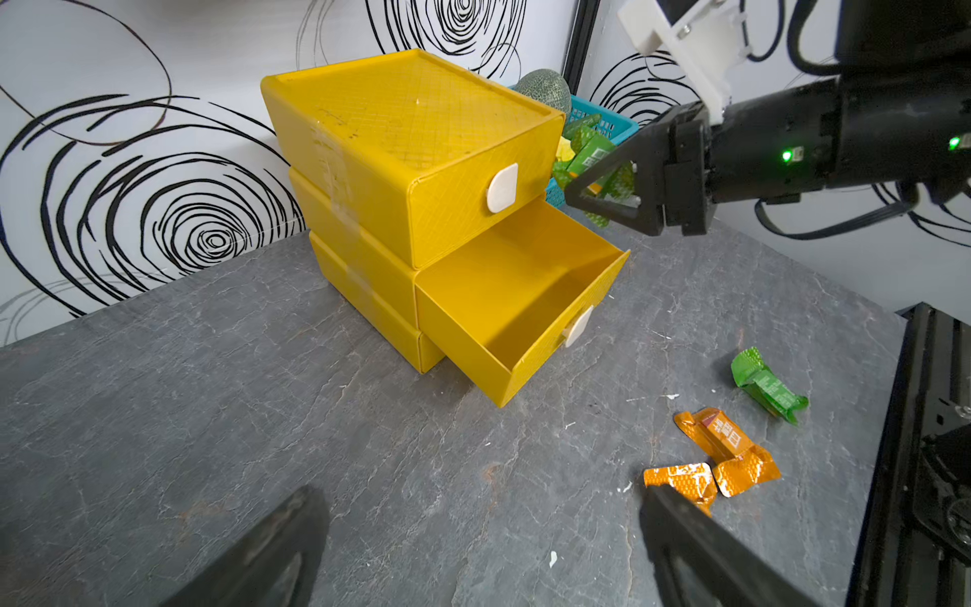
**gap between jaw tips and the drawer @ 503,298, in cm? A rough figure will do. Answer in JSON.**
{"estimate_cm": 27}

